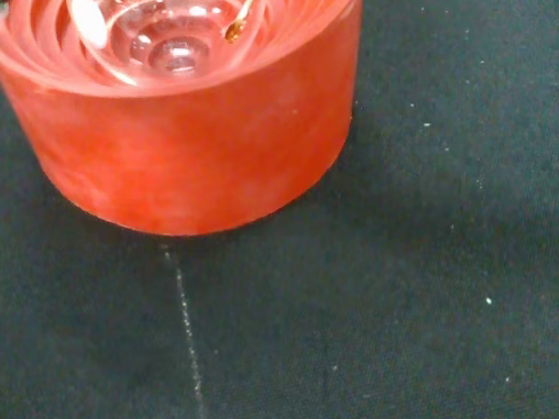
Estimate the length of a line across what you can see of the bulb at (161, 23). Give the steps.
True span ≈ 4.5 cm
Edges: (73, 23), (260, 23)
Span in pixels = 260 - 73 = 187 px
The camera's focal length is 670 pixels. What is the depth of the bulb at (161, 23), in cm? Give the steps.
Depth = focal length × true span / span in pixels = 670 × 4.5 / 187 = 16.1 cm
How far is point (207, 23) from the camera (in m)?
0.163
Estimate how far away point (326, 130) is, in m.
0.168
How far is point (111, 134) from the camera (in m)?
0.146
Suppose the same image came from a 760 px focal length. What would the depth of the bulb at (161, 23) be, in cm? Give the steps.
Depth = focal length × true span / span in pixels = 760 × 4.5 / 187 = 18.3 cm
